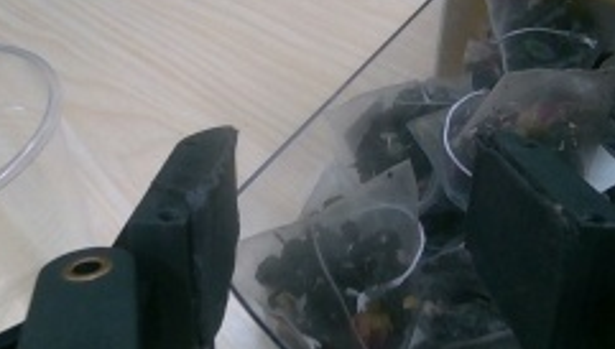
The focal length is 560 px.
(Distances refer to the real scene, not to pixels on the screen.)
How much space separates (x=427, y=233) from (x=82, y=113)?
194 millimetres

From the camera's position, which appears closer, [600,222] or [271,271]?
[600,222]

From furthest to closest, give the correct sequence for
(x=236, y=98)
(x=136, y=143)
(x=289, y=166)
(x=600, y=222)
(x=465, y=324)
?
(x=236, y=98), (x=136, y=143), (x=289, y=166), (x=465, y=324), (x=600, y=222)

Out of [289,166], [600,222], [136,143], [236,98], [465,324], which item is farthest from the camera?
[236,98]

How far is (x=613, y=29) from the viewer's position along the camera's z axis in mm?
181

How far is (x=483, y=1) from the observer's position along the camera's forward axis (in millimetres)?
195

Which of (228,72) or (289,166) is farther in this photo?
(228,72)

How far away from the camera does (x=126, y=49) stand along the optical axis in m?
0.310

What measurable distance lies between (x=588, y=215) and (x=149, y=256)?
0.056 meters

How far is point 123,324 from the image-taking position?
0.058 m

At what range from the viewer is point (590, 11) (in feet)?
0.588

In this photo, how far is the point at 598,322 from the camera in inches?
2.87

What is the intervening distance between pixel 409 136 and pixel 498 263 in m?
0.089

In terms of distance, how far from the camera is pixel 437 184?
0.540 feet

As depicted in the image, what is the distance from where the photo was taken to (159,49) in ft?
1.012

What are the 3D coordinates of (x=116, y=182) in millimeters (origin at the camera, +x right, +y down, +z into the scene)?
(-84, 3, 243)

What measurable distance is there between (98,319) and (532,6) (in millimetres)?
171

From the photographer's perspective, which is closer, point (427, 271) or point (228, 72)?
point (427, 271)

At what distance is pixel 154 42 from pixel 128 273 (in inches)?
10.68

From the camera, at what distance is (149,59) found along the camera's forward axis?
30.1 cm

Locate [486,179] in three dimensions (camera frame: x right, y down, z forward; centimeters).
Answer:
(3.0, 0.1, 9.3)

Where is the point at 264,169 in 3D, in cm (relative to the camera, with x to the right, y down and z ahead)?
(-1.2, -0.2, 15.8)
